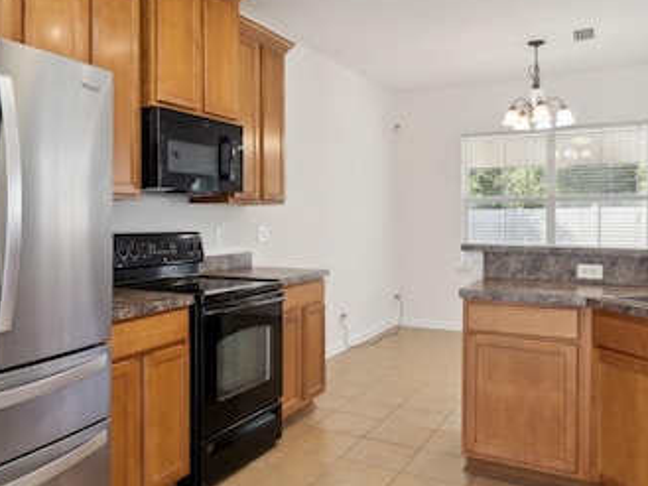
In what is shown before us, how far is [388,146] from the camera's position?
6.57 metres

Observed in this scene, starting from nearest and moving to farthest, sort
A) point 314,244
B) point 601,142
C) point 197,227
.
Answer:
point 197,227, point 314,244, point 601,142

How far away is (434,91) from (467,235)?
5.33 ft

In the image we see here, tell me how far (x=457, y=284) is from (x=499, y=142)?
1.57 meters

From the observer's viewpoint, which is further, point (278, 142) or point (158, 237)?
point (278, 142)

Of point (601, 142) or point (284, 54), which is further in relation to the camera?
point (601, 142)

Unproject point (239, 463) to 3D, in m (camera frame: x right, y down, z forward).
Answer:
(-0.43, 1.10, 2.97)

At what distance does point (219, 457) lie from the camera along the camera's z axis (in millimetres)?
2801

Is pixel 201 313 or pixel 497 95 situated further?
pixel 497 95

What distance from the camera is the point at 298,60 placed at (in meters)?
4.72

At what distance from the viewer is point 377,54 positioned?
16.6ft

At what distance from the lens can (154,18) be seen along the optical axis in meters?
2.68

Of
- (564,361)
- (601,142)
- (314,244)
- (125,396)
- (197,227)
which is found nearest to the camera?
(125,396)

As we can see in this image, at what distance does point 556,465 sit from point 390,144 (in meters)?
4.33

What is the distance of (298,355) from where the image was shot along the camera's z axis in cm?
360

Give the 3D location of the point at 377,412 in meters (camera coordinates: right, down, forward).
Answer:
(0.33, 1.09, 3.93)

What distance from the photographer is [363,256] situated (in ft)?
19.4

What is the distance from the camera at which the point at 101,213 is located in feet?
6.11

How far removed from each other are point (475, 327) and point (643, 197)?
3752mm

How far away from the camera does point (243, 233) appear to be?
407 cm

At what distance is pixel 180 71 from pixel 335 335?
3.09 m

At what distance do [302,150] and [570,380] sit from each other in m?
2.75

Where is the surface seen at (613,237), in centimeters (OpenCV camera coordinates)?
(277, -7, 598)
